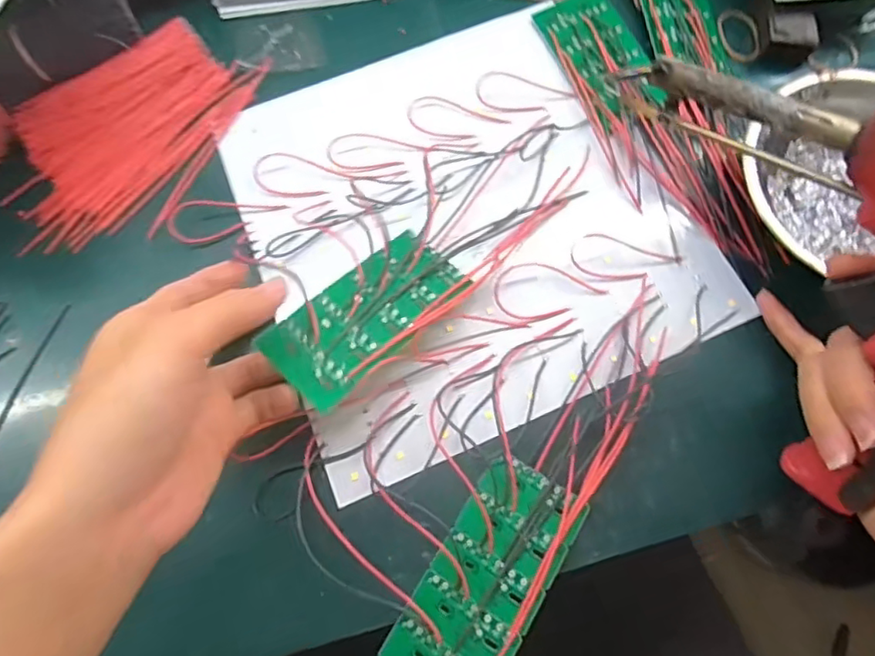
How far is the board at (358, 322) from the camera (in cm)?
27.9
